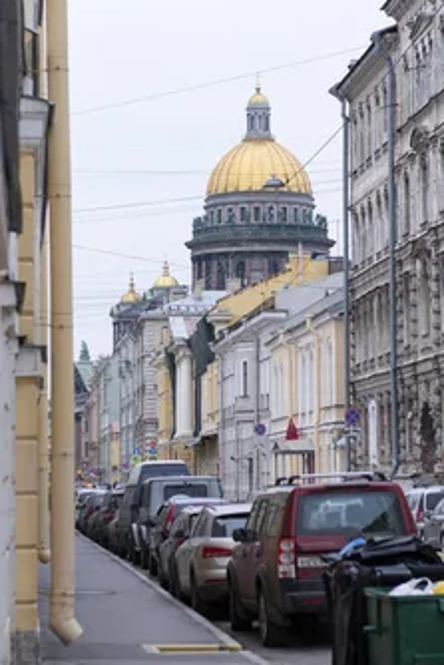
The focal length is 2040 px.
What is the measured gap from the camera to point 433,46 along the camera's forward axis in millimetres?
64468

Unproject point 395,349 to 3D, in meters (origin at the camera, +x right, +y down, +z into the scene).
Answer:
(5.75, 0.56, 67.60)

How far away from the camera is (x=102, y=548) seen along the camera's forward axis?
59.5 meters

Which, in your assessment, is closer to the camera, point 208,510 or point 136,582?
point 208,510

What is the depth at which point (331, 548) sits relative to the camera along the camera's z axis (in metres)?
20.8

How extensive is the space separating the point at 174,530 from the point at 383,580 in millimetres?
20134

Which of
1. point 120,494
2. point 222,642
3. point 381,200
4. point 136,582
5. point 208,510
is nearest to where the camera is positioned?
point 222,642

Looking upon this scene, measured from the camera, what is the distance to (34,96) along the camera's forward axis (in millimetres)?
17905

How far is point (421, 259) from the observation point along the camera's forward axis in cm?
6612

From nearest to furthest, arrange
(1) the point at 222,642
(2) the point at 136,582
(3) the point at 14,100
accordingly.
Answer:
(3) the point at 14,100
(1) the point at 222,642
(2) the point at 136,582

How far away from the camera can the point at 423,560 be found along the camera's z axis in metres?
13.9

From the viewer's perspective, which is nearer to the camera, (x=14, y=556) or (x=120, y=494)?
(x=14, y=556)

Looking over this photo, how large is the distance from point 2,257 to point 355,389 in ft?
228

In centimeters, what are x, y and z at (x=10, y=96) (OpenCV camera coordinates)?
(-70, -79, 676)

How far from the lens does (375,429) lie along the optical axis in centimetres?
7157

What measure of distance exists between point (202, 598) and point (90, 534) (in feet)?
145

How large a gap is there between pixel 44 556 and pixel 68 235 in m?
11.2

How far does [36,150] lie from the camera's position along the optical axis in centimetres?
1955

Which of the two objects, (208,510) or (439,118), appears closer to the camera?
(208,510)

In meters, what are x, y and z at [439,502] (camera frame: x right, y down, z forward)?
(4.79, 3.76, 45.01)

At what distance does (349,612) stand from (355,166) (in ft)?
220

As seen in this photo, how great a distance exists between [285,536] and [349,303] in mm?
55470

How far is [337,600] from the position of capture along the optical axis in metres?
13.5
